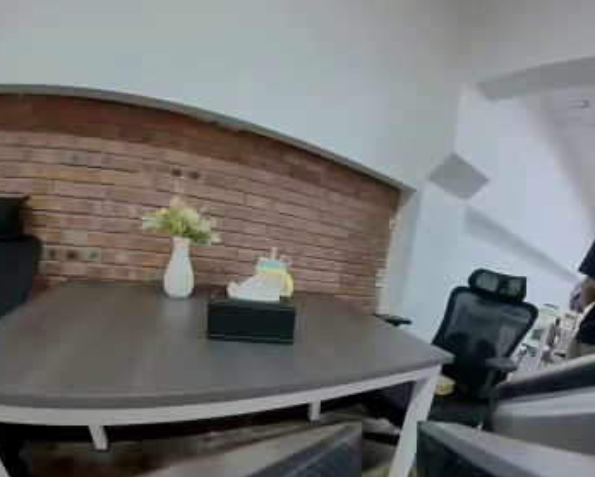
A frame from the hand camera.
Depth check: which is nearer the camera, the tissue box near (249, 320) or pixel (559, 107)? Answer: The tissue box near (249, 320)
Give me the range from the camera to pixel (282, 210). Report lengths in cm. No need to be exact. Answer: 126 centimeters
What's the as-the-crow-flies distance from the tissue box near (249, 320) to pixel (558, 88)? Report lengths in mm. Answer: 1803 millimeters
